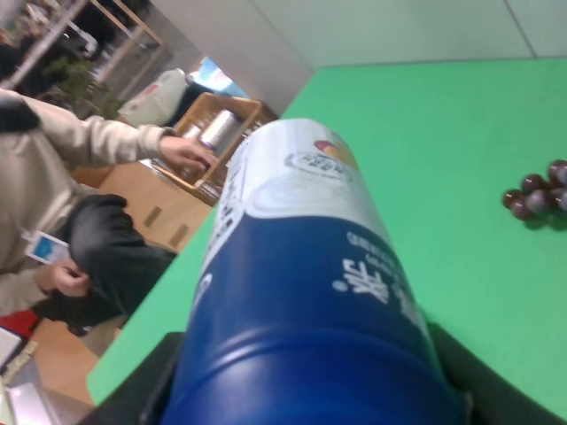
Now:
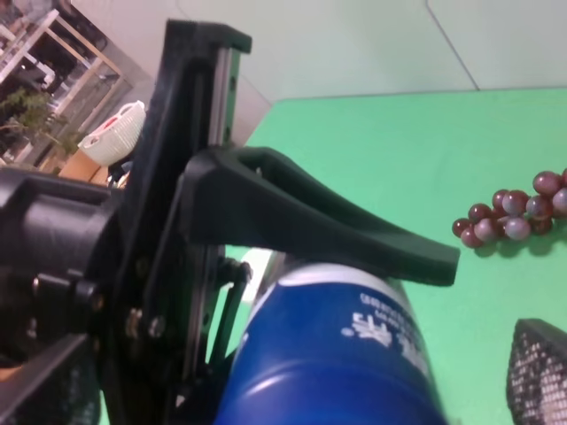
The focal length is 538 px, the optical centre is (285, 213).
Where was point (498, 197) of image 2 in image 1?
[553, 167]
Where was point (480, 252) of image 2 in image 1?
[531, 225]
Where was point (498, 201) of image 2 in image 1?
[553, 172]
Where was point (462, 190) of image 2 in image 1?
[513, 161]
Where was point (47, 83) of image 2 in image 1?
[89, 51]
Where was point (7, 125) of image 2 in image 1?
[49, 92]
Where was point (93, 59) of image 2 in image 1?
[134, 28]
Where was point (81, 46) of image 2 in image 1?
[123, 15]
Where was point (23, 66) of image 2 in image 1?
[66, 35]
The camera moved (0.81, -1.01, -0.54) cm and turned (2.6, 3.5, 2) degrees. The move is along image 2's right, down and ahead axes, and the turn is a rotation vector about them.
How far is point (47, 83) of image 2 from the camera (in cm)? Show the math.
Match in image 1: (89, 51)
Lens distortion: small
With the camera's turn undone = (89, 51) rotated by (-2.6, -3.5, -2) degrees = (48, 81)
Parallax in y = 81 - 83 = -2 px, too small to triangulate
Depth by eye ≈ 395.3 cm
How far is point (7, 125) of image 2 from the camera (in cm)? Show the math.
Match in image 1: (49, 92)
Lens distortion: small
With the camera's turn undone = (49, 92) rotated by (-2.6, -3.5, -2) degrees = (7, 123)
Parallax in y = 123 - 125 = -2 px, too small to triangulate
Depth by eye ≈ 371.1 cm
